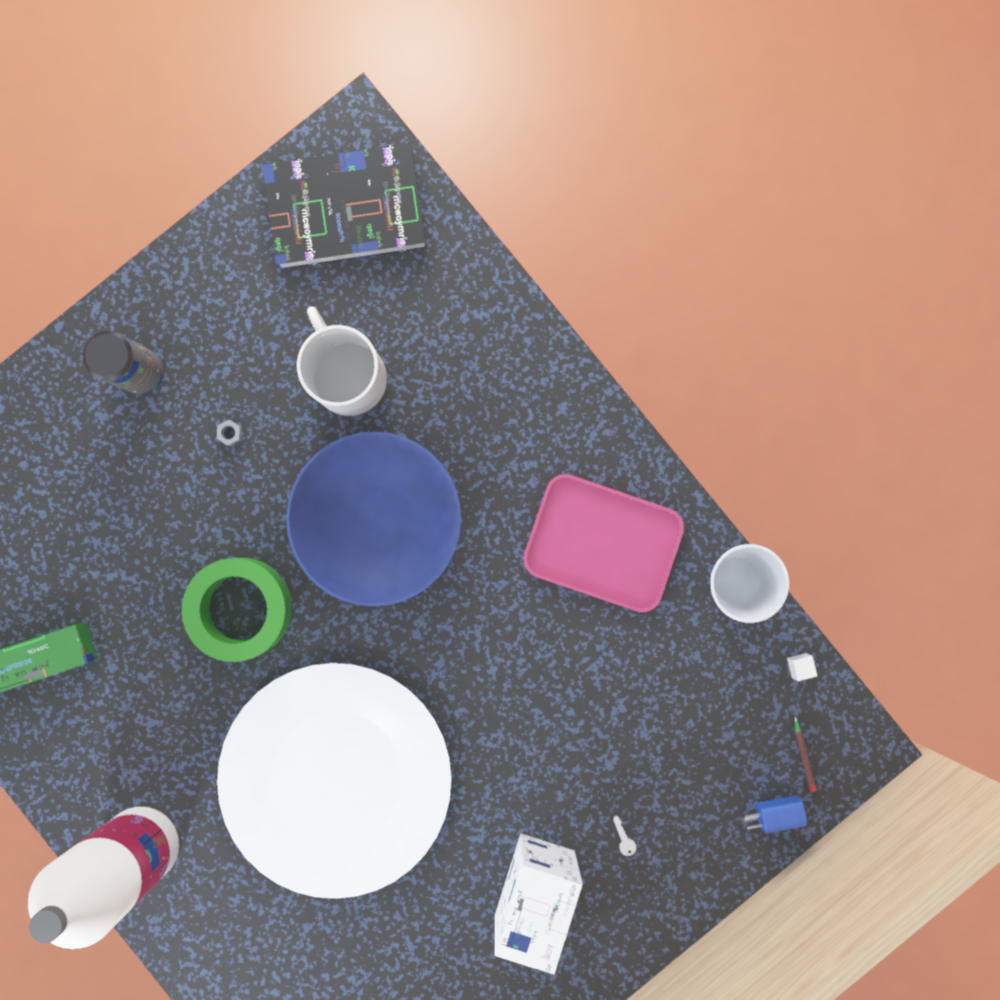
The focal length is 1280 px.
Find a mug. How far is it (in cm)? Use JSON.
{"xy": [341, 368], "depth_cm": 148.6}
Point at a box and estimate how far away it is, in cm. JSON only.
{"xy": [537, 904], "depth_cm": 132.8}
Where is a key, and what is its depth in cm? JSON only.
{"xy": [625, 841], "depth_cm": 147.0}
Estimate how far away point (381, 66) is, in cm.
213.2
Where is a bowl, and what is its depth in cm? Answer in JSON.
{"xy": [373, 518], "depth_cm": 148.0}
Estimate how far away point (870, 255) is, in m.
2.123
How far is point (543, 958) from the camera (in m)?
1.326
